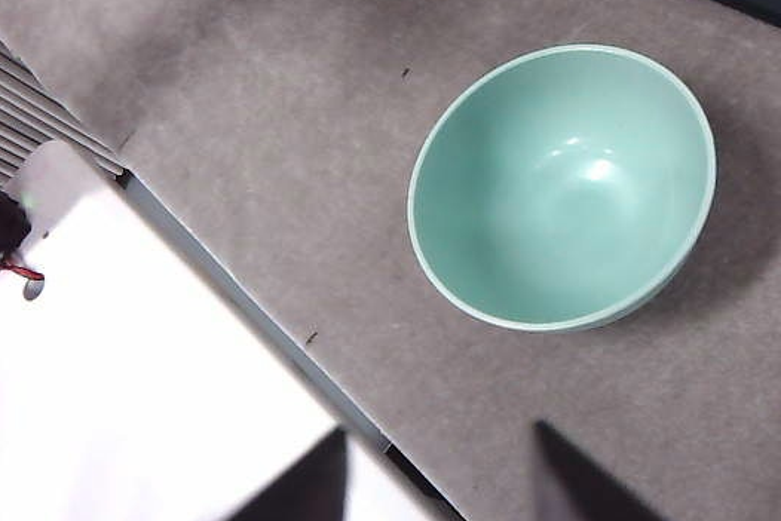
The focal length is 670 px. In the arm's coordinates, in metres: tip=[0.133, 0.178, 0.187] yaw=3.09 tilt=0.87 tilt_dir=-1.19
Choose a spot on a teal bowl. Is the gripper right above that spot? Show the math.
Teal bowl: pixel (561, 190)
Where the gripper would land: (625, 511)
Offset right in the image ≈ -0.012 m
Offset up in the image ≈ 0.142 m
Image right, in the arm's axes = (cos(yaw), sin(yaw)) = (cos(3.09), sin(3.09)) = (-0.999, 0.052)
Image up, in the arm's axes = (-sin(yaw), cos(yaw)) = (-0.052, -0.999)
Move = offset right × image right + offset up × image up = -0.012 × (-0.999, 0.052) + 0.142 × (-0.052, -0.999) = (0.005, -0.142) m
Goal = tip + move = (0.133, 0.178) + (0.005, -0.142) = (0.138, 0.036) m
Distance to move = √(0.005² + (-0.142)²) = 0.142 m
Lined up (within 0.02 m)? 0.142 ≥ 0.02, so no
